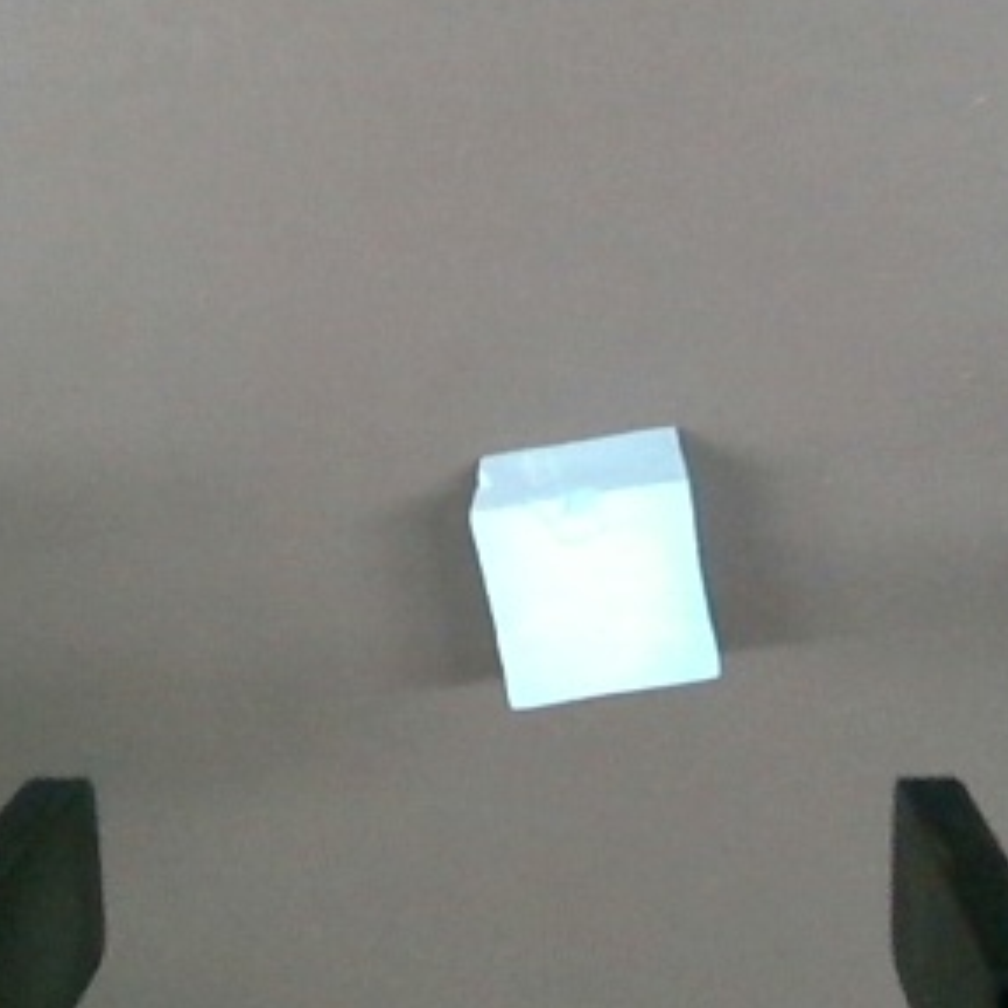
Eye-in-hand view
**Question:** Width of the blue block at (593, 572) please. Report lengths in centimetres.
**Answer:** I'd put it at 6.0cm.

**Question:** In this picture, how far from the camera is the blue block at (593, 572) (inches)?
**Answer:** The camera is 14.4in from the blue block at (593, 572).

